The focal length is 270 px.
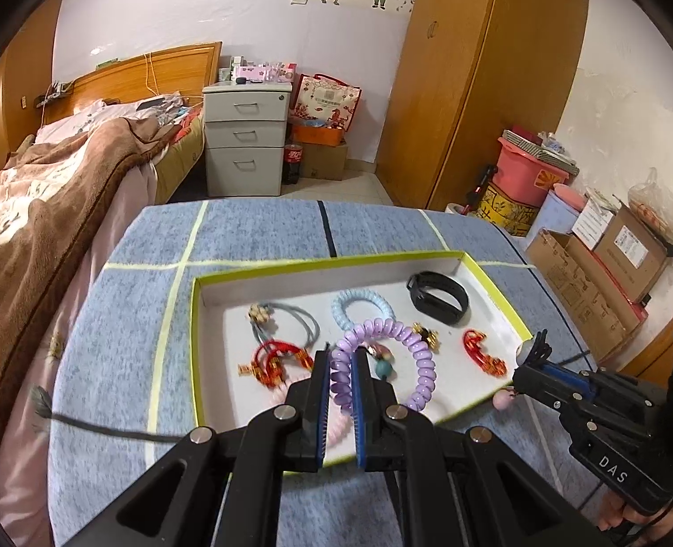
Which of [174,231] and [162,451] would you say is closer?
[162,451]

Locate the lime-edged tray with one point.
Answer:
(494, 284)

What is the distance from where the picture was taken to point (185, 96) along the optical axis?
1.131 metres

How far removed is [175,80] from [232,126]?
616 mm

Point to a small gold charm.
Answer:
(426, 335)

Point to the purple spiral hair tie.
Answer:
(401, 338)

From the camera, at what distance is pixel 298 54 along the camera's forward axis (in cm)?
120.4

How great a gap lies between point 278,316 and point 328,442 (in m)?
0.108

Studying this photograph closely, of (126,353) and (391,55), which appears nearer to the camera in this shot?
(126,353)

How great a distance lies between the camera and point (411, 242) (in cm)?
33.3

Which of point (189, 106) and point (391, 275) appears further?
point (189, 106)

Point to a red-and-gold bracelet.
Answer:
(277, 360)

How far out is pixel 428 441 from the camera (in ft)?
0.205

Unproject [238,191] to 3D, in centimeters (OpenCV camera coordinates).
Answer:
(-50.0, -42.6, 129.5)

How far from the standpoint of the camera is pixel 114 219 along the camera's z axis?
44.8 cm

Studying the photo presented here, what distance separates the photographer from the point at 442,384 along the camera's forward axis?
196 mm

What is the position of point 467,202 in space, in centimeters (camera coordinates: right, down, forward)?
(57.8, -32.2, 108.3)

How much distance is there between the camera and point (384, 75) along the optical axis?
4.435ft

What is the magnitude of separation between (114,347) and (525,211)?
1266 mm

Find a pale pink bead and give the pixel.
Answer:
(503, 400)

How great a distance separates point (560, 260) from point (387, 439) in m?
0.783

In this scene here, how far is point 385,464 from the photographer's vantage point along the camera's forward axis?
0.063m
